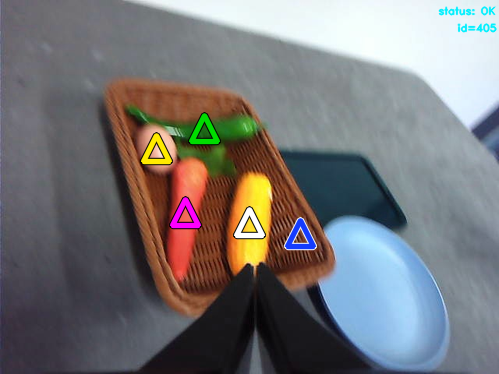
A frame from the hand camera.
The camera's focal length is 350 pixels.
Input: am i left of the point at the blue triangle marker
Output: yes
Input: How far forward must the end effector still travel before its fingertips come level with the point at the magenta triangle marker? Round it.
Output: 9 in
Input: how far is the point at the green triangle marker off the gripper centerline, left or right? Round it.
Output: left by 3 in
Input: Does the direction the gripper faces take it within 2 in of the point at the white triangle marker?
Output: no
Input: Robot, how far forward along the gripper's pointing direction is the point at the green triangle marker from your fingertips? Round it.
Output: 14 in
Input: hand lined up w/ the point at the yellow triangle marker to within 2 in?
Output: no
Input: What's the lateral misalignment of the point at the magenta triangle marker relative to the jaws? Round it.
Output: left by 3 in
